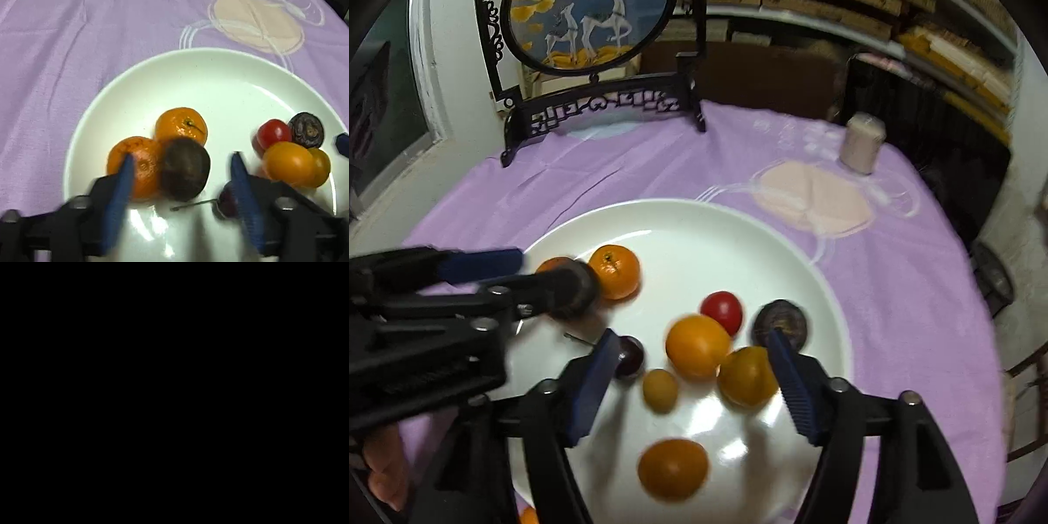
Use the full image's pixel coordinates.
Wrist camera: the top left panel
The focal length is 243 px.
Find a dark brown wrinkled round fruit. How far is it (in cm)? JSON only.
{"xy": [184, 169], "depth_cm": 12.9}
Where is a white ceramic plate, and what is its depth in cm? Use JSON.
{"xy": [212, 69], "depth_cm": 23.8}
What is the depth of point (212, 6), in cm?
35.7
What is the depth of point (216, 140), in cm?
20.9
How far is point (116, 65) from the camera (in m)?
0.248
